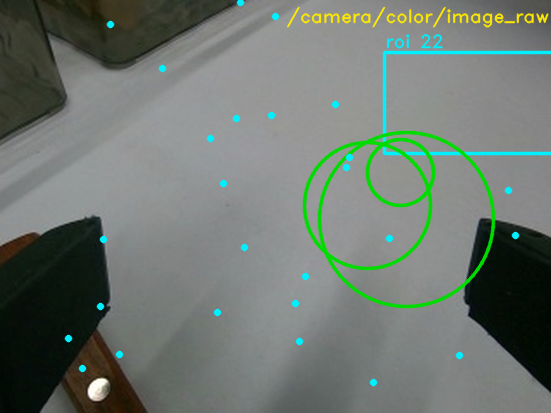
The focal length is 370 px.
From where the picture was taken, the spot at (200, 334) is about twelve centimetres away.
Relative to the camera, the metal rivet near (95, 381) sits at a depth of ten centimetres.
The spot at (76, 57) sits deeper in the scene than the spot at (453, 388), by seven centimetres.
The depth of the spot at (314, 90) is twenty-one centimetres.
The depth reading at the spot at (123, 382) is ten centimetres.
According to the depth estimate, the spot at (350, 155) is nineteen centimetres from the camera.
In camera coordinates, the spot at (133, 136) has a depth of seventeen centimetres.
